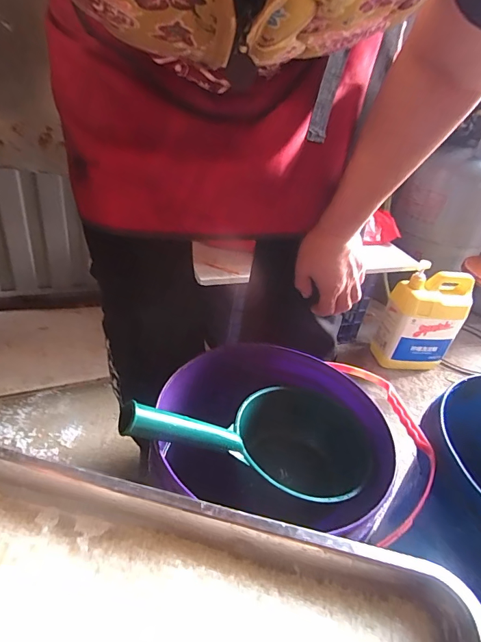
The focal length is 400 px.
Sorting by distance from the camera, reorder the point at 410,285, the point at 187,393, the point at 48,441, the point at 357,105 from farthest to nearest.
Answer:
the point at 410,285 → the point at 48,441 → the point at 187,393 → the point at 357,105

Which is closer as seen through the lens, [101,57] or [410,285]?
[101,57]

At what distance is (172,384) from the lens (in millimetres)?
520

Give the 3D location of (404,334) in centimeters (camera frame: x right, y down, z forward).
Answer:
(46.2, 3.8, 113.7)

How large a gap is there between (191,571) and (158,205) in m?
0.367

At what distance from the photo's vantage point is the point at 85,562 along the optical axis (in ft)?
1.027

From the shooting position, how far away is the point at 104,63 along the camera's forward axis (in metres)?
0.408

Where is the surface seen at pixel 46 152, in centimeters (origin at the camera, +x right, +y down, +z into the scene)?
(-40.3, -35.0, 82.5)

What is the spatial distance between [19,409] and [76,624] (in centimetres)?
70.4

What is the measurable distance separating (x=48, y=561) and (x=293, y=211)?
45.7 centimetres

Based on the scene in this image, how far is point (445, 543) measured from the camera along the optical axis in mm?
464

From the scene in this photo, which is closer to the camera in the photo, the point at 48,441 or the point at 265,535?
the point at 265,535

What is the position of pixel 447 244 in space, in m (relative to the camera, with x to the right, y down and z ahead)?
(0.669, -0.247, 1.310)

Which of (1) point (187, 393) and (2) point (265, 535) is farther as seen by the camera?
(1) point (187, 393)

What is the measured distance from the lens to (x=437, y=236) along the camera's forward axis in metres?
1.283

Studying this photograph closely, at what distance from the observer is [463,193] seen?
1249 millimetres

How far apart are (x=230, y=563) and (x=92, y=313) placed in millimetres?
1033

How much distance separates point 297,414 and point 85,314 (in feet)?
2.709

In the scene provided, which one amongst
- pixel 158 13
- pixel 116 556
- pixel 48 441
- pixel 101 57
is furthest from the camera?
pixel 48 441

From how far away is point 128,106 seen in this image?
421mm

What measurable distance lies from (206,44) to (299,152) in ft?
0.838

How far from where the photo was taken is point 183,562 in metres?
0.317

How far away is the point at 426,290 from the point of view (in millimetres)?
1087
